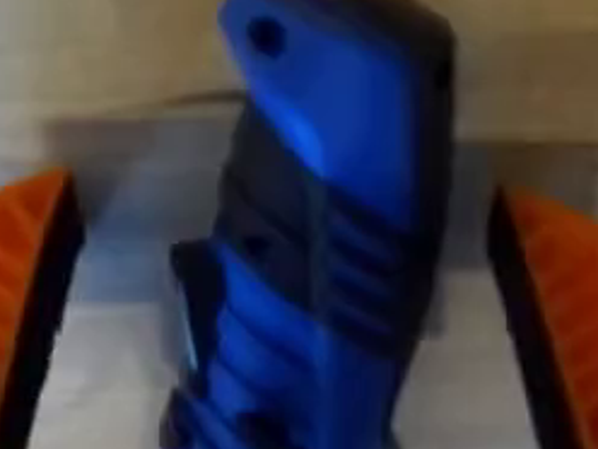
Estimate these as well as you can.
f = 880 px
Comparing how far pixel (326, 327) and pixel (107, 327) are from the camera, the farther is pixel (107, 327).
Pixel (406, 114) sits 18 cm from the camera.
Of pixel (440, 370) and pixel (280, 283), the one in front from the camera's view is pixel (280, 283).
